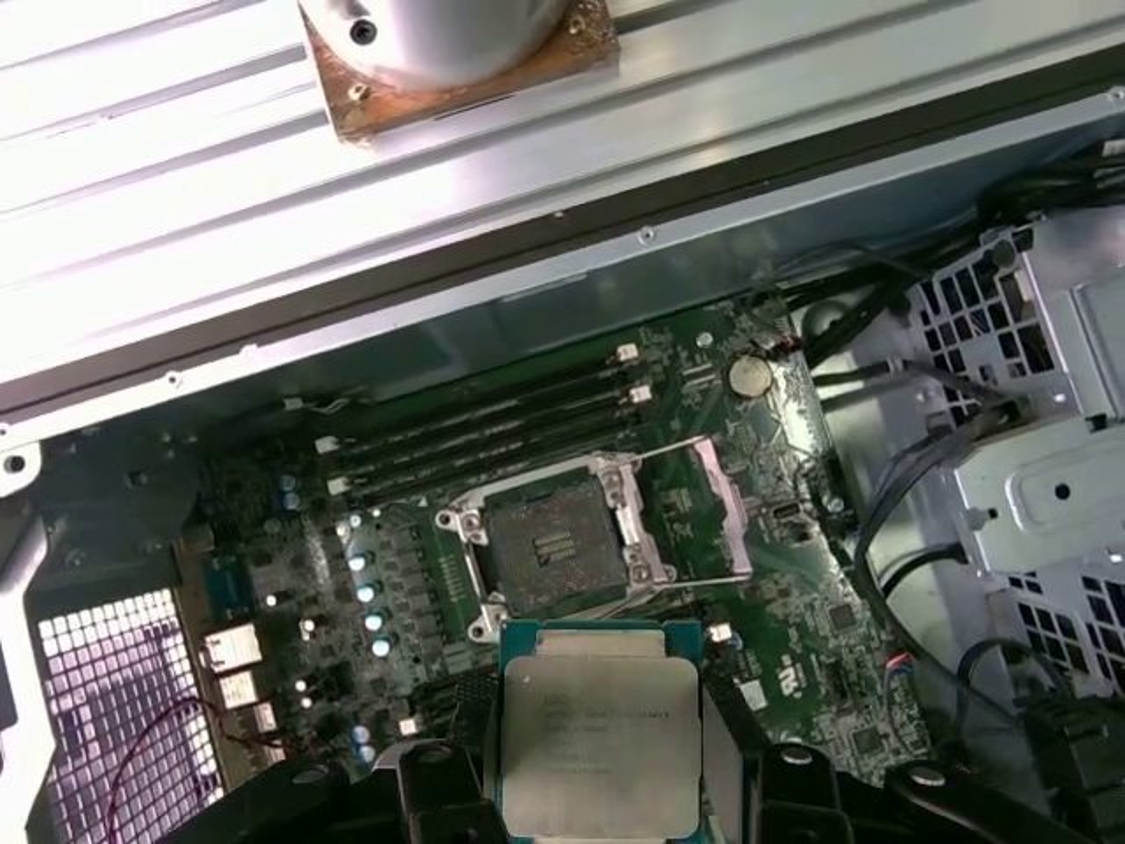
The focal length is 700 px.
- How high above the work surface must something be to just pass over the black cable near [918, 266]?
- 51 mm
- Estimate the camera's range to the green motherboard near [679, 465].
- 337 mm
